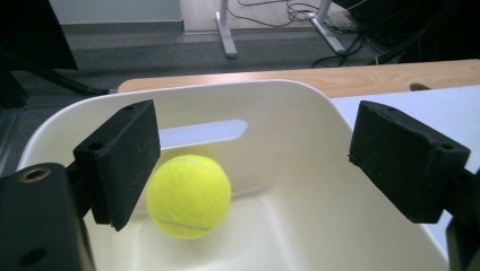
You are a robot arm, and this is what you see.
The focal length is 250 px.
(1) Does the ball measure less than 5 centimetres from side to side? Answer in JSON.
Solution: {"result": false}
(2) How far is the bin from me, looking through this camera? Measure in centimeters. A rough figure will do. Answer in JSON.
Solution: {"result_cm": 17}
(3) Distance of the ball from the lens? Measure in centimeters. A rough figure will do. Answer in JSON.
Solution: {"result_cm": 19}
